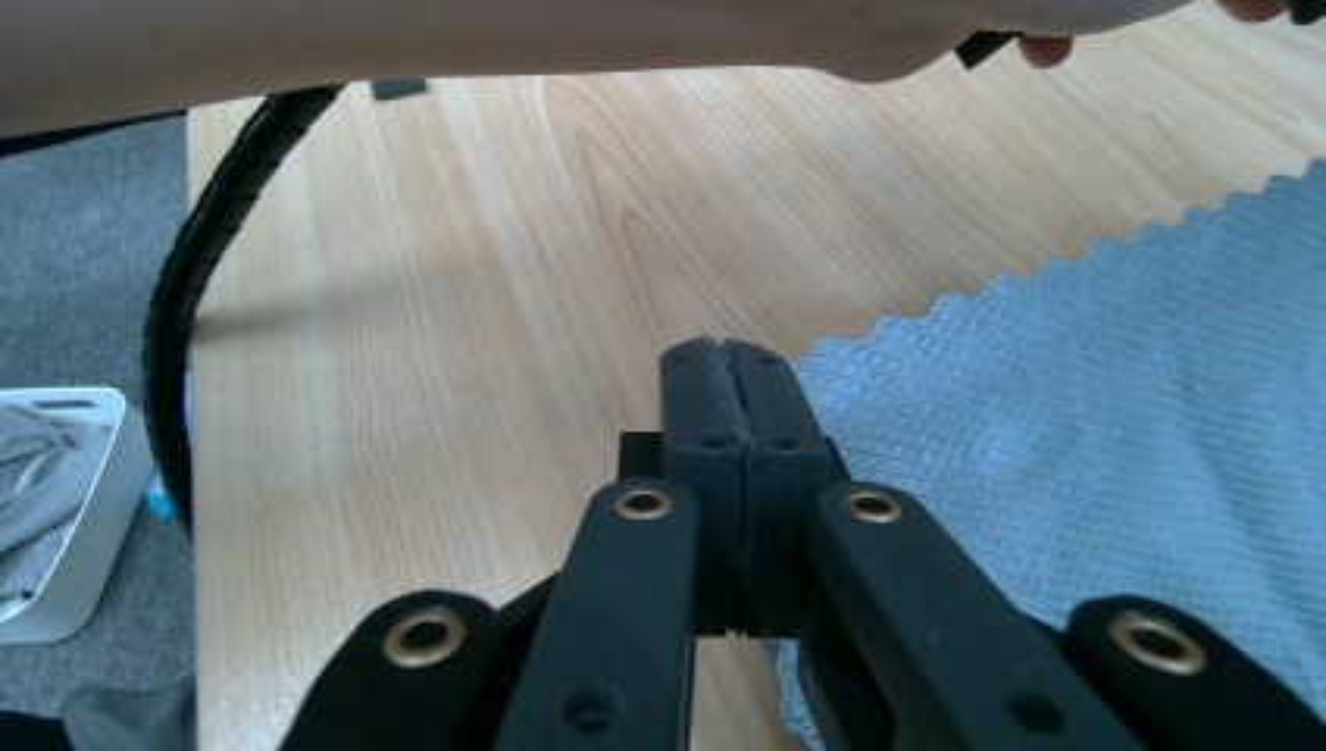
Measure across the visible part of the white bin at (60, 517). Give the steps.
True size ≈ 30.2 cm
Edges: (78, 386), (78, 630)
Apparent size = 630 - 386 = 244 px
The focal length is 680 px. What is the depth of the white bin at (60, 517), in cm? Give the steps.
Depth = focal length · true size / apparent size = 680 · 30.2 / 244 = 84.2 cm
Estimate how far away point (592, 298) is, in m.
0.211
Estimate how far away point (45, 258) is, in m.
1.057
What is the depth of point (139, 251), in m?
1.073
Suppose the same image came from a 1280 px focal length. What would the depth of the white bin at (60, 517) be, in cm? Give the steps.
Depth = focal length · true size / apparent size = 1280 · 30.2 / 244 = 158.4 cm
